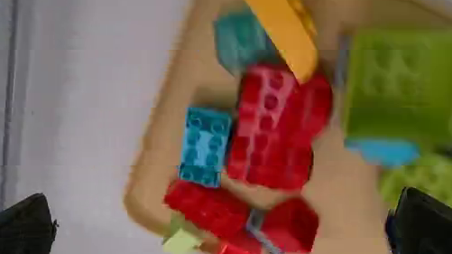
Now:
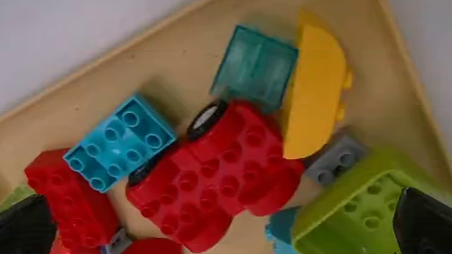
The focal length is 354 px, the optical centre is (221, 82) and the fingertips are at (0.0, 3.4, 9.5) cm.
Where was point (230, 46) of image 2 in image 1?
[219, 36]
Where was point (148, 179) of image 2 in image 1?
[233, 156]
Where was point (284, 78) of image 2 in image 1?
[264, 30]
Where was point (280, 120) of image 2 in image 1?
[285, 60]
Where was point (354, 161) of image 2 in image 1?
[350, 49]
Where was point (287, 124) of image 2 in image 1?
[285, 58]
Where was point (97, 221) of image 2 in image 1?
[228, 209]
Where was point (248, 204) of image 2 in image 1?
[307, 131]
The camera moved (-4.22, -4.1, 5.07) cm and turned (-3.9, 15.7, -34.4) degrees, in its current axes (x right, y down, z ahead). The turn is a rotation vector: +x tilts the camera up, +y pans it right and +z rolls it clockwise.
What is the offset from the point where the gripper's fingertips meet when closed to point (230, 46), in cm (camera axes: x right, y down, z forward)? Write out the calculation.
Same point in image 1: (219, 36)
Lens distortion: small
With the camera's turn undone = (219, 36) rotated by (3.9, -15.7, 34.4) degrees = (160, -11)
Parallax in x = 160 - 230 = -70 px
Pixels from centre = 160 - 221 = -61 px
Depth = (focal length * move right - pixels from centre * move ahead) / parallax = (354 * (-4.22) - (-61) * 5.07) / (-70) = (-1493.88 - (-309.27)) / (-70) = -1184.61 / (-70) = 16.9 cm
Right of the camera = (x - centre x) * depth / focal length = (230 - 221) * 16.9 / 354 = 0.4 cm
Down from the camera = (y - centre y) * depth / focal length = (46 - 82) * 16.9 / 354 = -1.7 cm
Offset = (right, down, depth) - fingertips = (0.4, -1.7, 16.9) - (0.0, 3.4, 9.5) = (0.4, -5.1, 7.4) cm
Between the fingers? no
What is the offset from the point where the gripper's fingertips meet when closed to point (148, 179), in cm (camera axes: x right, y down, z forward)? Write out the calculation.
Same point in image 1: (233, 156)
Lens distortion: small
With the camera's turn undone = (233, 156) rotated by (3.9, -15.7, 34.4) degrees = (102, 100)
Parallax in y = 100 - 179 = -79 px
Pixels from centre = 100 - 82 = 18 px
Depth = (focal length * move down - pixels from centre * move ahead) / parallax = (354 * (-4.1) - 18 * 5.07) / (-79) = (-1451.4 - 91.26) / (-79) = -1542.66 / (-79) = 19.5 cm
Right of the camera = (x - centre x) * depth / focal length = (148 - 221) * 19.5 / 354 = -4.0 cm
Down from the camera = (y - centre y) * depth / focal length = (179 - 82) * 19.5 / 354 = 5.3 cm
Offset = (right, down, depth) - fingertips = (-4.0, 5.3, 19.5) - (0.0, 3.4, 9.5) = (-4.0, 1.9, 10.0) cm
Between the fingers? no
